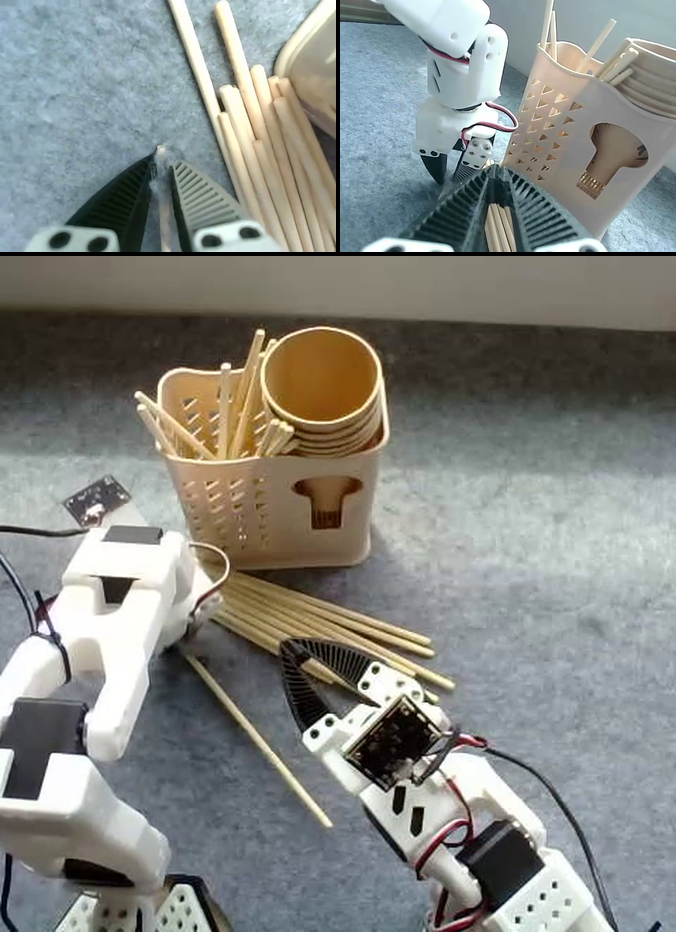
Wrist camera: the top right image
<question>Give me the depth of the basket at (568, 151).</question>
<answer>approximately 23.0 cm</answer>
<question>what's the real distance the point at (614, 153) to the basket at (568, 151)</question>
<answer>approximately 4.1 cm</answer>
<question>What's the camera depth reading for the point at (547, 44)?</question>
<answer>approximately 23.3 cm</answer>
<question>Please compute the straight-line distance between the point at (547, 44) and the point at (450, 202).</question>
<answer>approximately 18.7 cm</answer>
<question>Which of these is closer to the viewer: the point at (424, 70) or the point at (398, 190)?</question>
<answer>the point at (398, 190)</answer>
<question>Distance between the point at (398, 190) and the point at (424, 70) please</question>
<answer>approximately 28.7 cm</answer>
<question>Guess how far the point at (649, 164) is from the lens.</question>
<answer>approximately 18.7 cm</answer>
